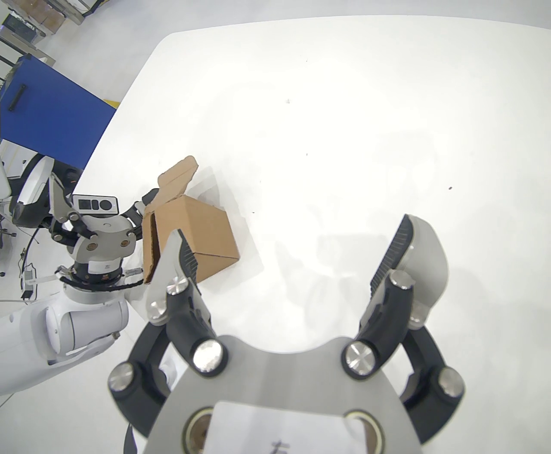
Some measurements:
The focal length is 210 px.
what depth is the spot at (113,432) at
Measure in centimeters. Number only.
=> 104.6
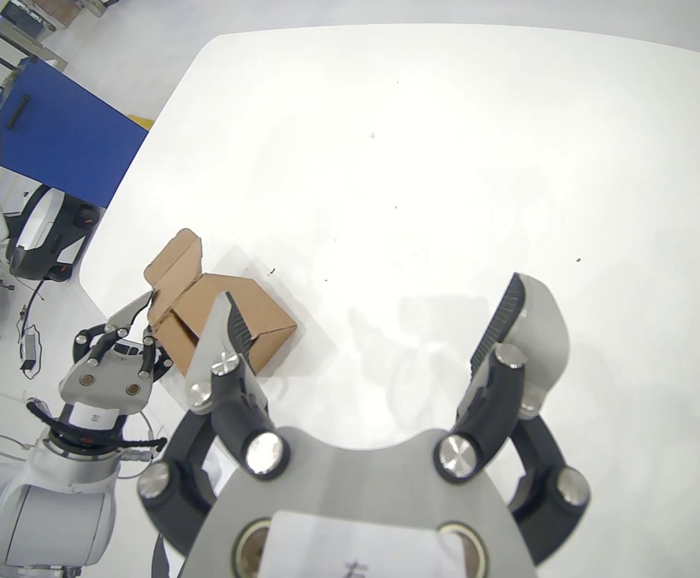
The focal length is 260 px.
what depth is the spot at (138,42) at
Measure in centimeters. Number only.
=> 247.8
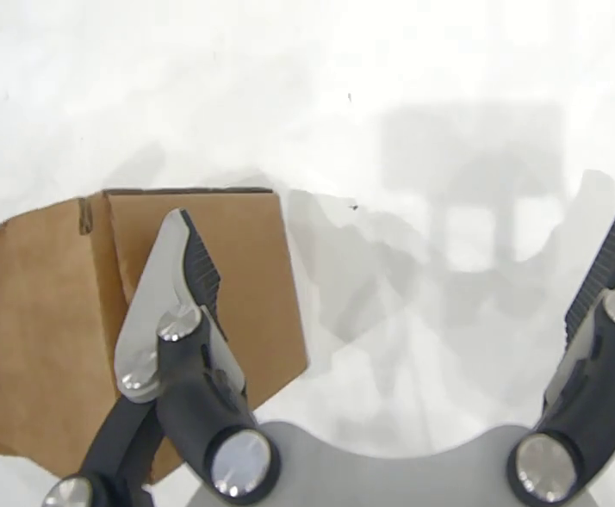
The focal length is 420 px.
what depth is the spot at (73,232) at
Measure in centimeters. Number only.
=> 12.3
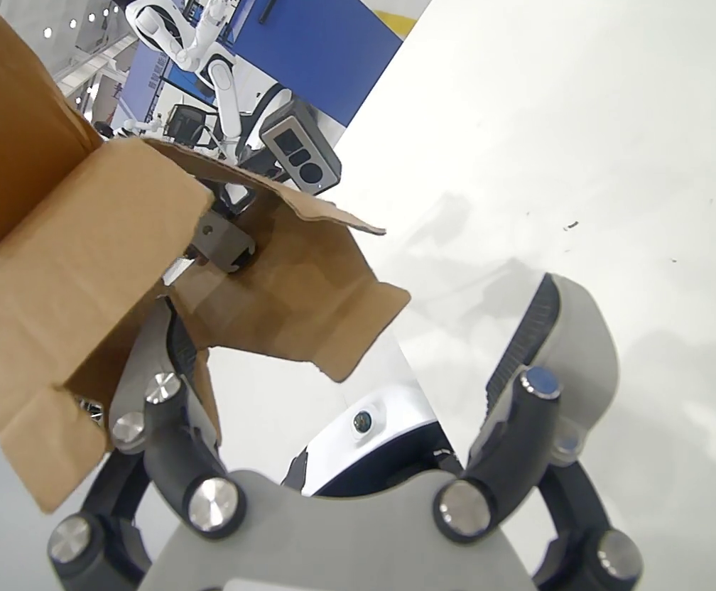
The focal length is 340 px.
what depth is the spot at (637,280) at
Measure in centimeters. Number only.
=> 25.8
